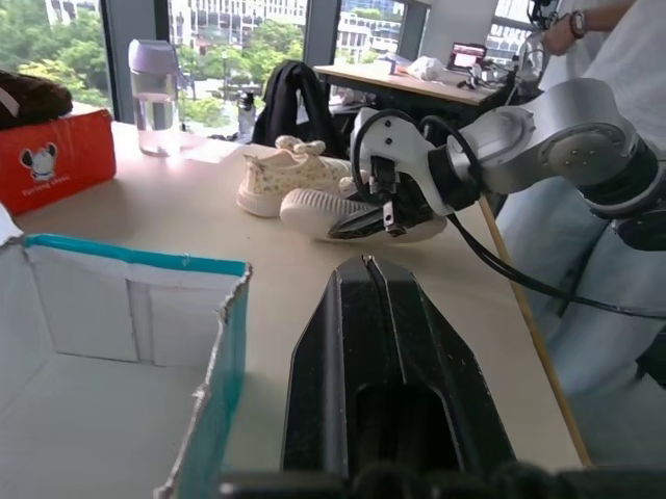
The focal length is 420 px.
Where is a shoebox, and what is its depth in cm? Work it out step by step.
Location: (52, 160)
Edge pixels: (48, 122), (63, 197)
Size in the image = sqrt((63 - 48)**2 + (197 - 122)**2) = 76 px
Real size ~ 8.1 cm
Depth = focal length * real size / size in the image = 420 * 8.1 / 76 = 44.8 cm
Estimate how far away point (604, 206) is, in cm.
34.0
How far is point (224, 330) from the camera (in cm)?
18.3
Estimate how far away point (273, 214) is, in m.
0.473
